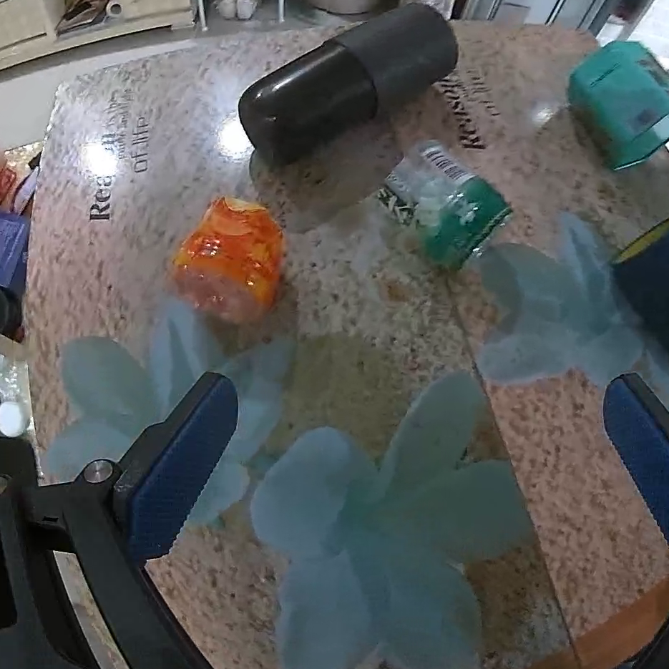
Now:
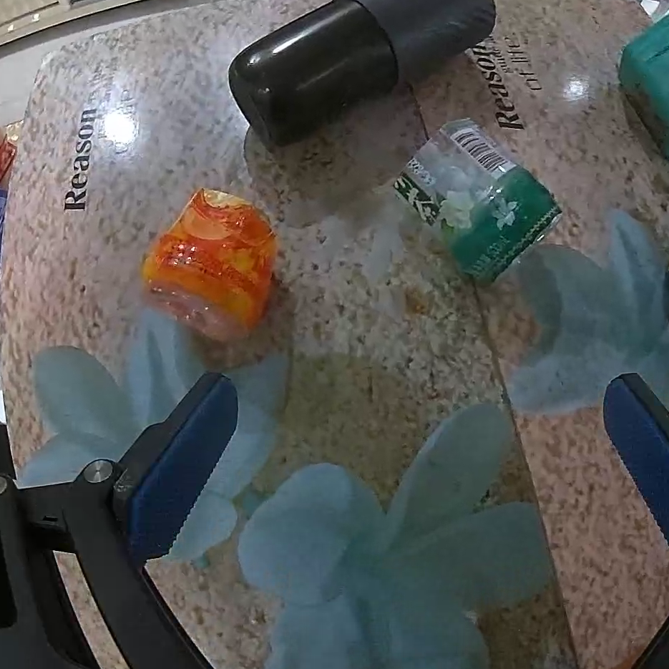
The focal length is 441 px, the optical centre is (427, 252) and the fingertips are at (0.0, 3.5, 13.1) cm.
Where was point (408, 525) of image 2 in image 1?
[398, 480]
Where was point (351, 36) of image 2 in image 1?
[340, 74]
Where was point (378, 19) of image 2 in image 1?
[361, 60]
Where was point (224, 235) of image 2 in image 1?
[245, 232]
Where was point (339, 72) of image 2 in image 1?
[330, 104]
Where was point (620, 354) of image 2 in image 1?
[574, 334]
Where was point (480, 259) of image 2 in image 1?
[448, 250]
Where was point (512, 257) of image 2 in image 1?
[473, 247]
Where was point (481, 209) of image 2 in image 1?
[447, 209]
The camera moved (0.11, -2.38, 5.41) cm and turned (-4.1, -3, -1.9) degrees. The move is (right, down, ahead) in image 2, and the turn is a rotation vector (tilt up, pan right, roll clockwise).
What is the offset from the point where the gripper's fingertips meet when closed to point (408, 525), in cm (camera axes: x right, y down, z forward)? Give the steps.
Same point in image 1: (398, 480)
Lens distortion: too large to triangulate
Estimated depth: about 20.8 cm
Right of the camera: about -1.1 cm
Down from the camera: about 15.0 cm
Offset = (right, down, depth) - fingertips = (-1.1, 15.0, 20.8) - (0.0, 3.5, 13.1) = (-1.1, 11.5, 7.7) cm
Between the fingers? no
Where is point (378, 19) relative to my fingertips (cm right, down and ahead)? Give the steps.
Same point in image 1: (361, 60)
Lens distortion: too large to triangulate
Estimated depth: about 23.2 cm
Right of the camera: about -2.9 cm
Down from the camera: about -13.7 cm
Offset = (right, down, depth) - fingertips = (-2.9, -13.7, 23.2) - (0.0, 3.5, 13.1) = (-2.9, -17.2, 10.1) cm
Between the fingers? no
